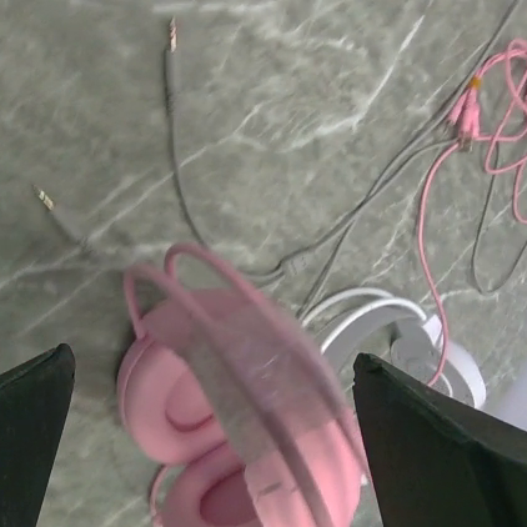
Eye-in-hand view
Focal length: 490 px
Suppose the image were accidentally flipped horizontally. Would the white headphones at (415, 352) then show up to the left or right of the pink headphones at (231, 398)?
=> left
Which of the white headphones at (415, 352) or the pink headphones at (231, 398) would a ball rolled straight from the camera at constant speed take longer to hit, if aimed at each in turn?
=> the white headphones
Which side of the white headphones at (415, 352) would you tap to send it away from the middle of the picture, left or right?
=> left
Which of the pink headphones at (231, 398) or the white headphones at (415, 352) would a ball rolled straight from the camera at constant speed take longer to hit, if aimed at each in turn?
=> the white headphones
